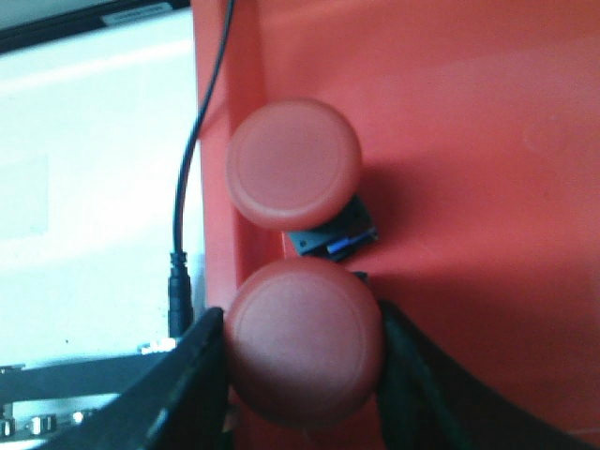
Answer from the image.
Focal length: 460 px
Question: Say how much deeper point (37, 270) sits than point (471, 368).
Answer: 5.2 centimeters

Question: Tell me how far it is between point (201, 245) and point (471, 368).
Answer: 12.0 centimeters

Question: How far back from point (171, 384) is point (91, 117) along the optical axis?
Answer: 16.4 centimeters

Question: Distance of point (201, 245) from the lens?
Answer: 20.6 centimeters

